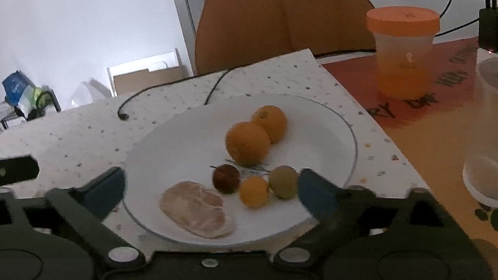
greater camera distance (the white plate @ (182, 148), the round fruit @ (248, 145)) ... The white plate.
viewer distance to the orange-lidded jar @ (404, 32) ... 26.8 cm.
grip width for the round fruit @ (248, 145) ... 3.9 cm.
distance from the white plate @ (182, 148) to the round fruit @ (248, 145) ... 7.7 cm.
